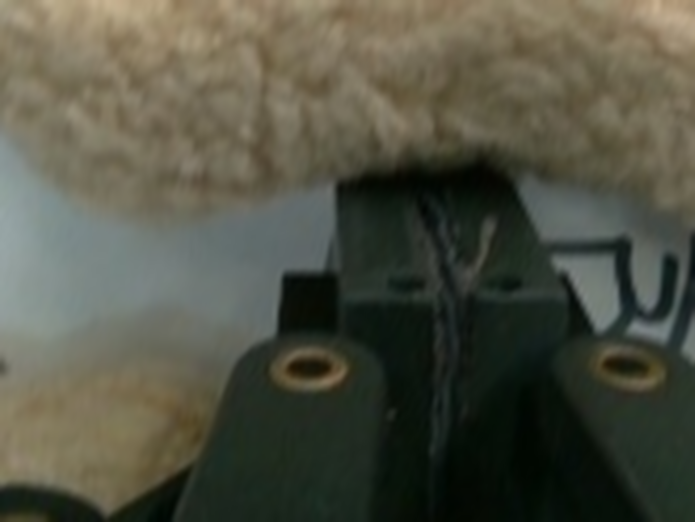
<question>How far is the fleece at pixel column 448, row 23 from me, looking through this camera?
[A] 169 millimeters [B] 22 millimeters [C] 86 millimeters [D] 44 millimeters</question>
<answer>C</answer>
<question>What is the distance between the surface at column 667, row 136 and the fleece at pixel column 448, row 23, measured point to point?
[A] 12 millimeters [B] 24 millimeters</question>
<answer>B</answer>
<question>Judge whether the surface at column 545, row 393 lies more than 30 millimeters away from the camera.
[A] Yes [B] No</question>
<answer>A</answer>
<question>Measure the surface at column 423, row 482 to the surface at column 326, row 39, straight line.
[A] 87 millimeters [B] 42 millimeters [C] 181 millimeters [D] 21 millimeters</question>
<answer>B</answer>
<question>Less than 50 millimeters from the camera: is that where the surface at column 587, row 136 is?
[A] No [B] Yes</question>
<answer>A</answer>
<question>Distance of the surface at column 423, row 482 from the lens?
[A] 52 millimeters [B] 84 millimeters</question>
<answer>B</answer>
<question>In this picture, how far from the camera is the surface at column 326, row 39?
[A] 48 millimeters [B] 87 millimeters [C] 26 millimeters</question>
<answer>B</answer>
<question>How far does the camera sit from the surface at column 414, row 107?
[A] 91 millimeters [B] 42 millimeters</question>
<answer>A</answer>
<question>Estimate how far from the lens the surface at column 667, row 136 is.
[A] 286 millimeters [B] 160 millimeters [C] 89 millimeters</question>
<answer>C</answer>
